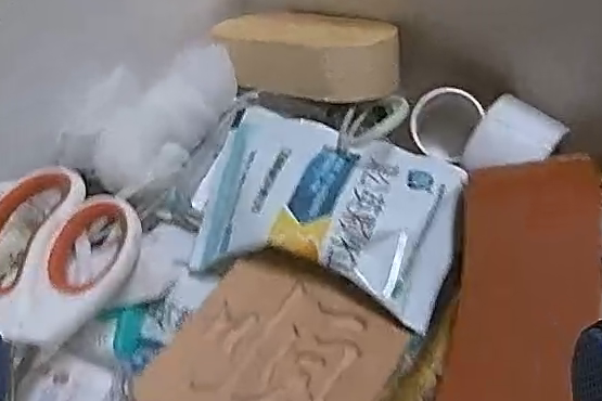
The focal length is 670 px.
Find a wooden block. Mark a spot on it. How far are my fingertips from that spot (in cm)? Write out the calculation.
Where the fingertips would meet: pixel (296, 318), depth ≈ 12.9 cm
Wooden block: pixel (309, 54), depth ≈ 26.4 cm
Forward = object depth - fingertip depth = 26.4 - 12.9 = 13.5 cm
Right of the fingertips ≈ 0.6 cm
Down from the fingertips ≈ -6.8 cm
Straight-line distance = √(forward² + right² + down²) = √(13.5² + 0.6² + (-6.8)²) = 15.1 cm
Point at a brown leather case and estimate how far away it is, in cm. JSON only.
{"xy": [526, 287], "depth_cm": 19.1}
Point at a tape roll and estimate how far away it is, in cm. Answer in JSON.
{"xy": [445, 119], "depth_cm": 25.7}
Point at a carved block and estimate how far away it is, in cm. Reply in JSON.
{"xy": [277, 379], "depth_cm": 18.7}
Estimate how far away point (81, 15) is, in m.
0.258
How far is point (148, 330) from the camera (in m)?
0.221
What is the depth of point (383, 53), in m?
0.261
